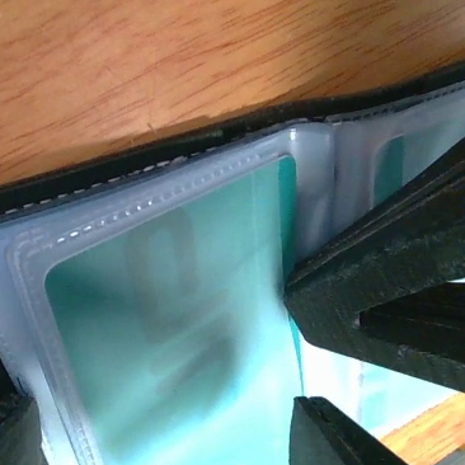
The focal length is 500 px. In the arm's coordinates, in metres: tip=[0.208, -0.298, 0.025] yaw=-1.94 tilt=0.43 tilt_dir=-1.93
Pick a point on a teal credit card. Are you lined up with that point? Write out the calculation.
Teal credit card: pixel (170, 313)
Spot straight below the gripper: (146, 390)
Error right in the picture ~ 0.005 m
Error up in the picture ~ 0.018 m
Picture right, in the arm's axes = (cos(yaw), sin(yaw)) = (cos(-1.94), sin(-1.94)) = (-0.361, -0.933)
Picture up, in the arm's axes = (-sin(yaw), cos(yaw)) = (0.933, -0.361)
Move = error right * picture right + error up * picture up = 0.005 * (-0.361, -0.933) + 0.018 * (0.933, -0.361) = (0.015, -0.011) m
Goal = tip + move = (0.208, -0.298) + (0.015, -0.011) = (0.223, -0.309) m
Distance to move = sqrt(0.015**2 + (-0.011)**2) = 0.019 m
Lined up (within 0.02 m)? 0.019 < 0.02, so yes
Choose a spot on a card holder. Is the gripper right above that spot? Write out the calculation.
Card holder: pixel (379, 117)
Spot straight below the gripper: (146, 390)
Error right in the picture ~ 0.046 m
Error up in the picture ~ 0.053 m
Picture right, in the arm's axes = (cos(yaw), sin(yaw)) = (cos(-1.94), sin(-1.94)) = (-0.361, -0.933)
Picture up, in the arm's axes = (-sin(yaw), cos(yaw)) = (0.933, -0.361)
Move = error right * picture right + error up * picture up = 0.046 * (-0.361, -0.933) + 0.053 * (0.933, -0.361) = (0.033, -0.062) m
Goal = tip + move = (0.208, -0.298) + (0.033, -0.062) = (0.241, -0.360) m
Distance to move = sqrt(0.033**2 + (-0.062)**2) = 0.070 m
Lined up (within 0.02 m)? 0.070 >= 0.02, so no
